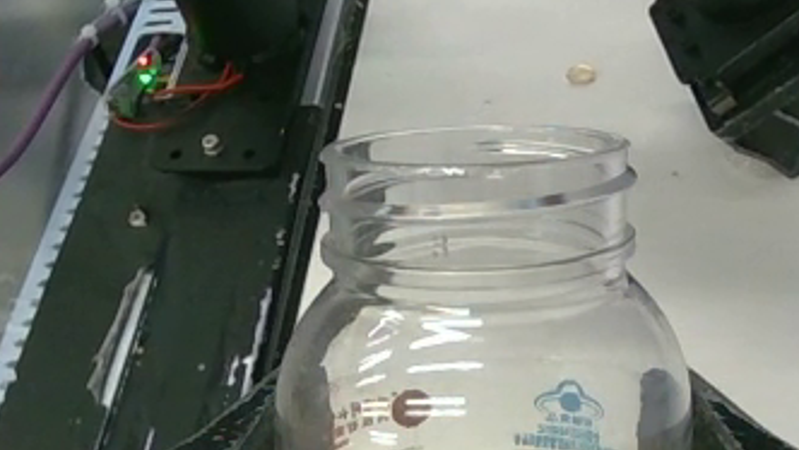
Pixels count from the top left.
Q1. Can you tell me the distance from the gripper's fingers to the bottle at <484, 386>? Roughly is fine.
A1. It's 5 cm.

